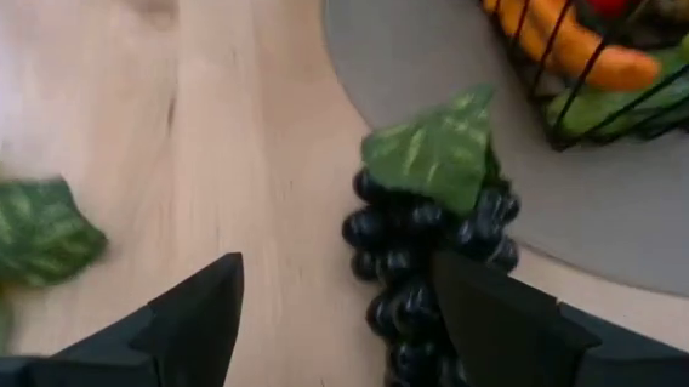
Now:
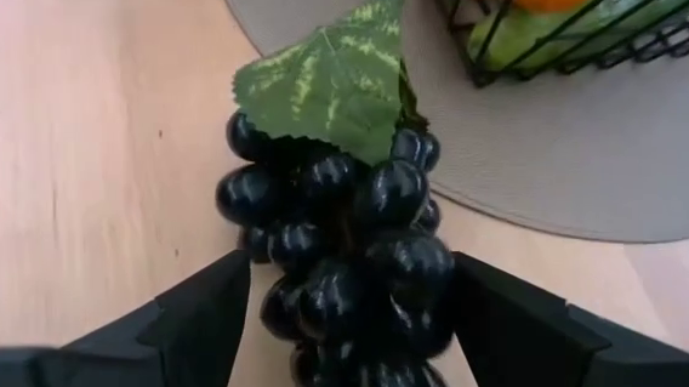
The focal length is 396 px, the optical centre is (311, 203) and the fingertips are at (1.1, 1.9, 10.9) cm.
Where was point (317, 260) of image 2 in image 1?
[410, 277]
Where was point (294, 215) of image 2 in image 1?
[396, 245]
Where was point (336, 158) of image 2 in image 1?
[431, 206]
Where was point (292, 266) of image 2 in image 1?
[392, 281]
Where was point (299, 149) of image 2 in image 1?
[405, 198]
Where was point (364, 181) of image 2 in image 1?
[452, 224]
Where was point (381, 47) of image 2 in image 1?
[473, 128]
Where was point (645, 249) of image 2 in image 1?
out of view
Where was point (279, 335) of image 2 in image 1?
[378, 334]
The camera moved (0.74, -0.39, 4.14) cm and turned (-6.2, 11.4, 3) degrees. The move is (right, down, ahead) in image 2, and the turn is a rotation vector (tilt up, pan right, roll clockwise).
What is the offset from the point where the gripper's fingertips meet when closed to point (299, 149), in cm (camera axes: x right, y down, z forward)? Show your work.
Match in image 1: (405, 198)
Lens distortion: small
With the camera's turn undone = (405, 198) rotated by (6.2, -11.4, -3) degrees = (323, 153)
Shift in x = 323 - 299 = 24 px
Pixels from centre = 323 - 311 = 12 px
Depth = (focal length · move right - pixels from centre · move ahead) / shift = (396 · 0.74 - 12 · 4.14) / 24 = (293.04 - 49.68) / 24 = 243.36 / 24 = 10.1 cm
Right of the camera = (x - centre x) · depth / focal length = (299 - 311) · 10.1 / 396 = -0.3 cm
Down from the camera = (y - centre y) · depth / focal length = (149 - 203) · 10.1 / 396 = -1.4 cm
Offset = (right, down, depth) - fingertips = (-0.3, -1.4, 10.1) - (1.1, 1.9, 10.9) = (-1.4, -3.3, -0.8) cm
Between the fingers? no
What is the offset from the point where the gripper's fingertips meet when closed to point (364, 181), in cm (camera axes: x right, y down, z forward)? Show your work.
Match in image 1: (452, 224)
Lens distortion: small
With the camera's turn undone = (452, 224) rotated by (6.2, -11.4, -3) degrees = (368, 176)
Shift in y = 176 - 181 = -5 px, too small to triangulate
Depth by eye ≈ 9.8 cm
Right of the camera = (x - centre x) · depth / focal length = (364 - 311) · 9.8 / 396 = 1.3 cm
Down from the camera = (y - centre y) · depth / focal length = (181 - 203) · 9.8 / 396 = -0.5 cm
Offset = (right, down, depth) - fingertips = (1.3, -0.5, 9.8) - (1.1, 1.9, 10.9) = (0.2, -2.4, -1.1) cm
Between the fingers? no
